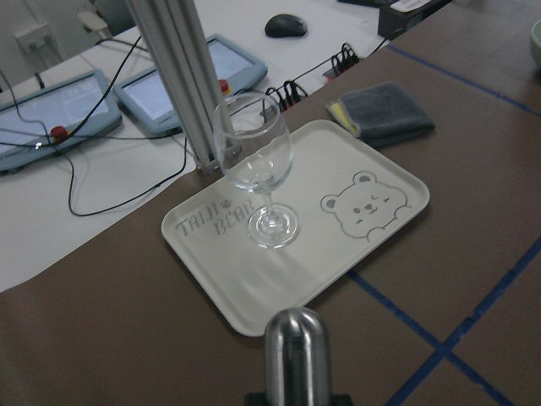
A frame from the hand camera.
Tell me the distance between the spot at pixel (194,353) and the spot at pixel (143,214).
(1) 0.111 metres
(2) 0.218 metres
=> 2
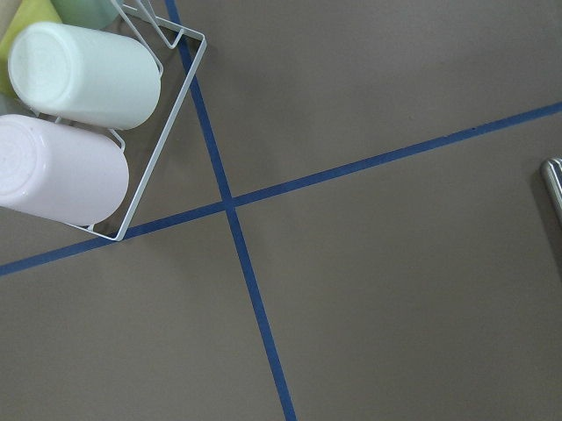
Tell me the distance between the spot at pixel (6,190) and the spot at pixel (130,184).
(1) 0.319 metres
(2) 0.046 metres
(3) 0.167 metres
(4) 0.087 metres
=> 3
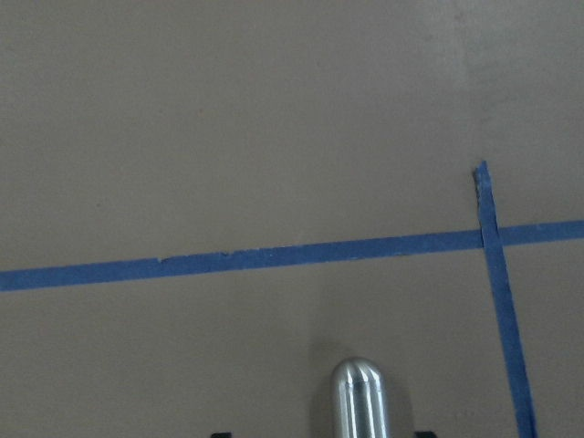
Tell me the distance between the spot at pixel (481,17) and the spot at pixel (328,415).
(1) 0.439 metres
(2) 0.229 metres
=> 2
